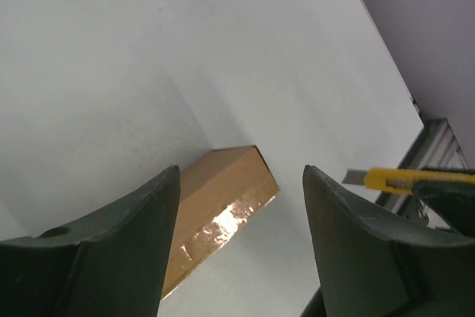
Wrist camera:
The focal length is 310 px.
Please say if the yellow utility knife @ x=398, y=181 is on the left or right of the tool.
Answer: It's right for the yellow utility knife @ x=398, y=181.
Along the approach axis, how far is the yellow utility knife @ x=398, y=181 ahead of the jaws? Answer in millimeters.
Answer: 44 millimeters from the fingertips.
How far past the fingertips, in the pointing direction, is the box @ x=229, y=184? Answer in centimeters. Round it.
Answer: Looks like 5 centimeters.
